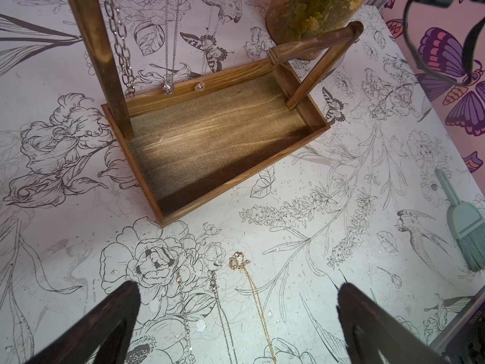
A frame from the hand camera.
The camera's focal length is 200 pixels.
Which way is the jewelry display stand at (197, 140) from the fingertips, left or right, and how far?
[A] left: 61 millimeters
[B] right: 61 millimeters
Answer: [A] left: 61 millimeters
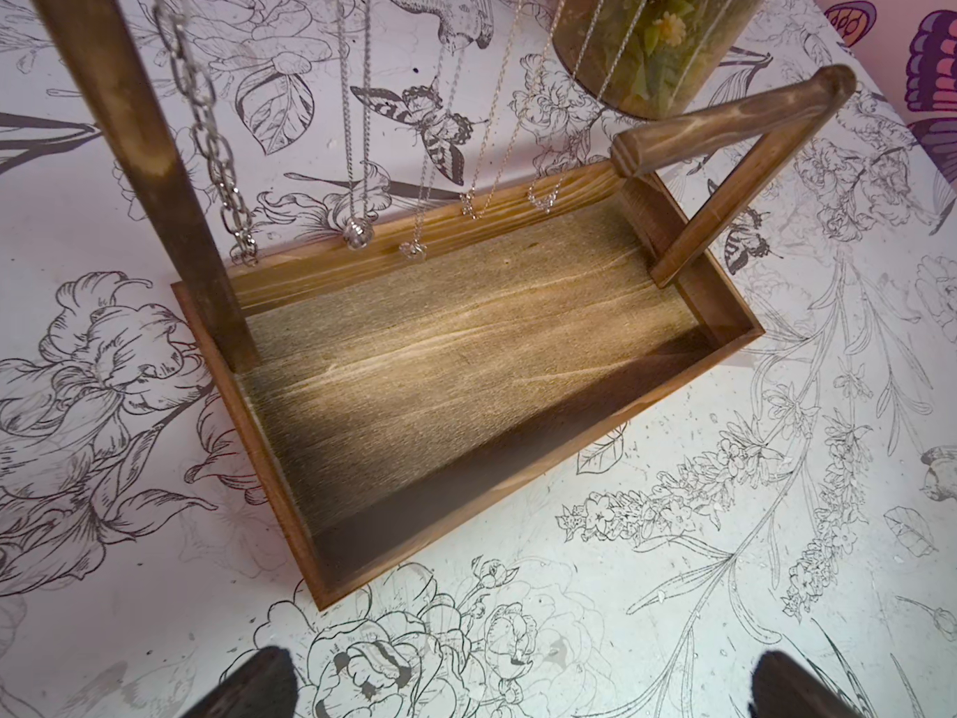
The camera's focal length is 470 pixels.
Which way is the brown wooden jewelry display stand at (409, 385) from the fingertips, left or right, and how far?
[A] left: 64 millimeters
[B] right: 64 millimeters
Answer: [A] left: 64 millimeters
